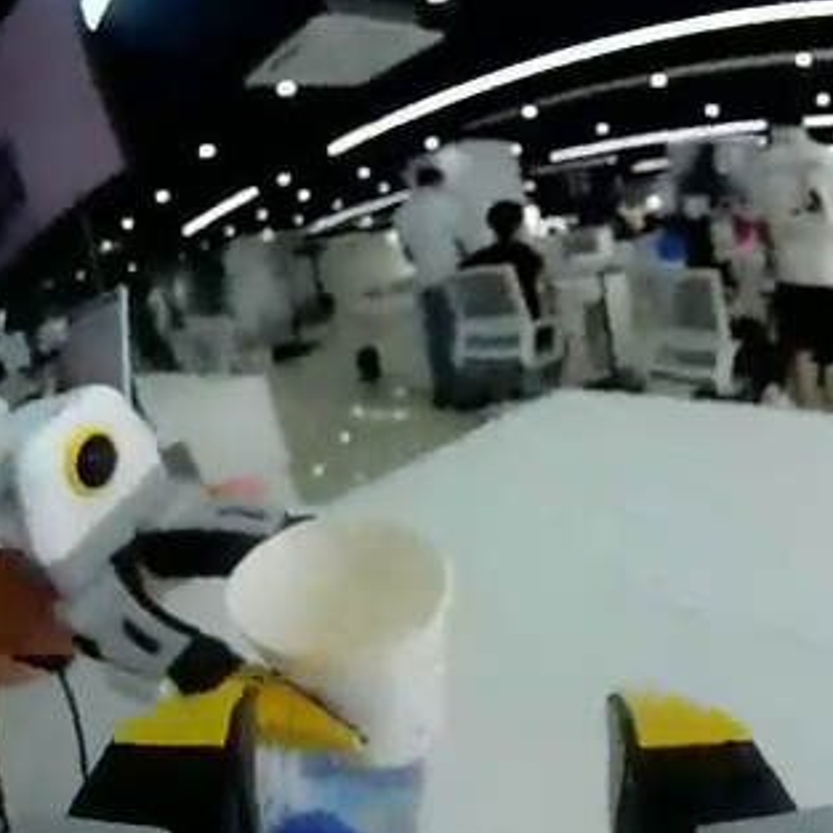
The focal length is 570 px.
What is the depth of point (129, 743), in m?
0.077
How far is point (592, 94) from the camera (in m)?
4.542
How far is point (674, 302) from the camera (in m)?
2.376
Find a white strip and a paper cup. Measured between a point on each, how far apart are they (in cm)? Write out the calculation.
White strip: pixel (634, 38), depth ~ 301.4 cm
Paper cup: pixel (339, 602), depth ~ 18.0 cm
Difference across the image ~ 334.3 cm
Depth difference = 301.4 - 18.0 = 283.4 cm
Total distance = sqrt(difference across the image**2 + depth difference**2) = sqrt(334.3**2 + 283.4**2) = 438.3 cm
